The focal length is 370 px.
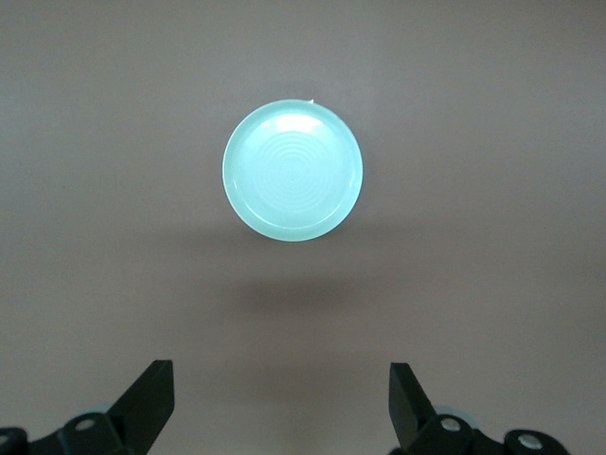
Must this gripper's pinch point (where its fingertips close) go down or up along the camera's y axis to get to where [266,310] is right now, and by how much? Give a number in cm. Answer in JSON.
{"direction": "down", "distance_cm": 5.2}

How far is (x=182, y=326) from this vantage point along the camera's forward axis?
0.535m

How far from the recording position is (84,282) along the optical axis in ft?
1.706

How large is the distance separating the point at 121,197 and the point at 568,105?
612mm

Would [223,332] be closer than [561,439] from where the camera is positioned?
Yes

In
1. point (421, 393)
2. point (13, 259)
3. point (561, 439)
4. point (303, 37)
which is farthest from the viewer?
point (561, 439)

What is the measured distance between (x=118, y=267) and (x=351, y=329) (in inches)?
13.61

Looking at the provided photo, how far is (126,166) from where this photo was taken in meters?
0.490

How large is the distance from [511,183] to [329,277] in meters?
0.283

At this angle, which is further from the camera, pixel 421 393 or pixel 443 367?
pixel 443 367

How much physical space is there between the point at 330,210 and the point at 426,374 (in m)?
0.294

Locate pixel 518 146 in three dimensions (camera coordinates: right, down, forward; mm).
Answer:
(287, -115, 492)

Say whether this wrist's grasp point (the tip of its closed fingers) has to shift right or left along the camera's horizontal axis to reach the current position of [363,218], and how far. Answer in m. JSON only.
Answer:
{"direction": "right", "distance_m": 0.089}

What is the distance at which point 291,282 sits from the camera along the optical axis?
52.5 cm

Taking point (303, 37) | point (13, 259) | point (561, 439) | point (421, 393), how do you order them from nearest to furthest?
point (421, 393), point (303, 37), point (13, 259), point (561, 439)

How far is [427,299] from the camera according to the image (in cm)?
53.3

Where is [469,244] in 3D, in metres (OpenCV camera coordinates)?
(0.231, 0.018, 0.518)

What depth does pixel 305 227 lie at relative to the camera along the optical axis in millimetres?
505

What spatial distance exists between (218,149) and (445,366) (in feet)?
1.508

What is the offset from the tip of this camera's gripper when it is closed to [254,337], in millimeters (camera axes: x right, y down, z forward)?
(-66, 94, 376)

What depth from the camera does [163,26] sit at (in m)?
0.456

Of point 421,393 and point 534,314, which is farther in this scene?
point 534,314

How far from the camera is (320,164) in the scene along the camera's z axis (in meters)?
0.489

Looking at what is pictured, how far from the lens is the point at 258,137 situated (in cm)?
48.2

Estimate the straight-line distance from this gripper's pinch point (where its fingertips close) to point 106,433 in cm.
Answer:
7.9

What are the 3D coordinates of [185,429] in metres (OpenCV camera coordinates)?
(-0.189, 0.310, 0.570)

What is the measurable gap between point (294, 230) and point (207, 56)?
251 mm
